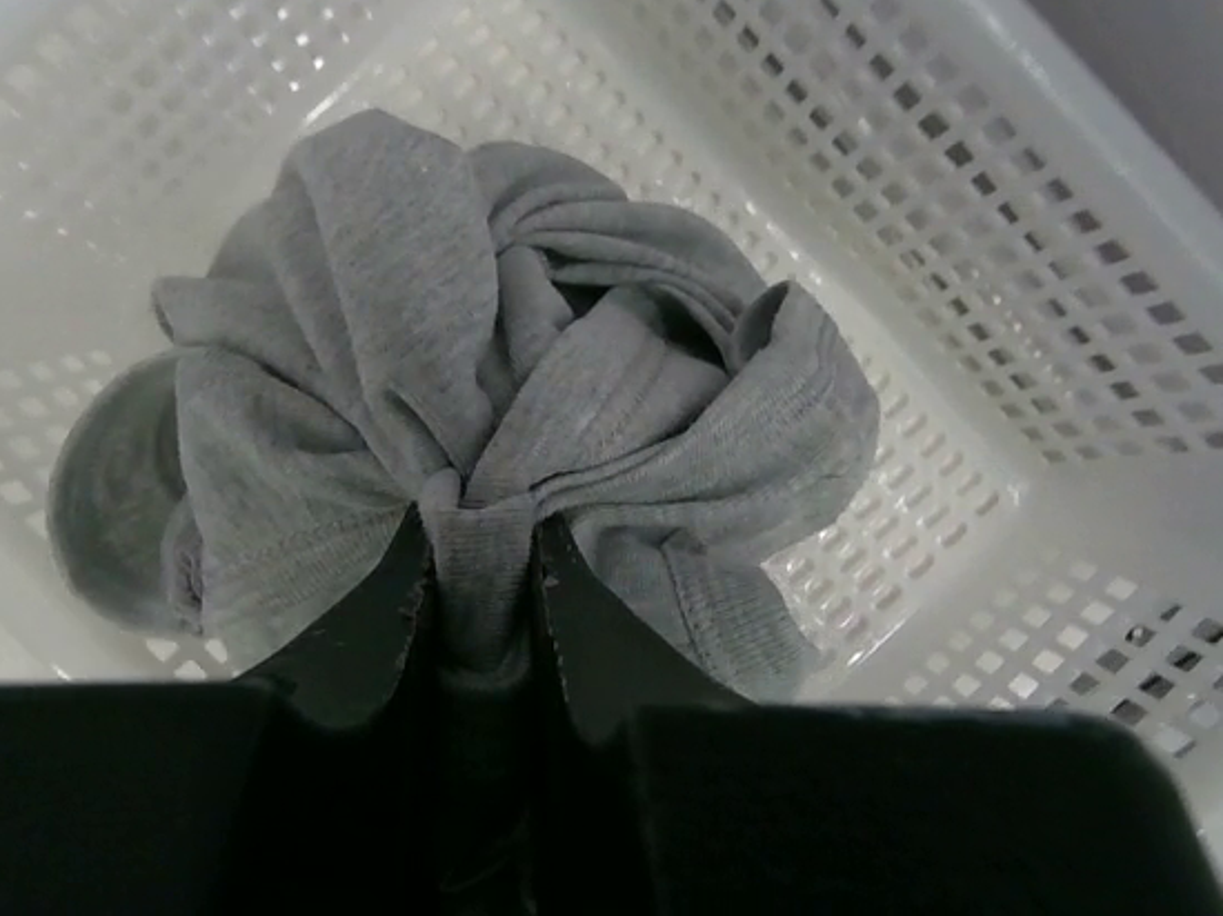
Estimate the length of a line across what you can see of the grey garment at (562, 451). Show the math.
True size ≈ 12.9 cm
Opposite edges: (173, 339), (822, 526)
Size in the image = √((822 − 173)² + (526 − 339)²) = 675 px
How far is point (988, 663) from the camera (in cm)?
27.8
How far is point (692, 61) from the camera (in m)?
0.29
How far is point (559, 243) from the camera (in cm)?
15.5
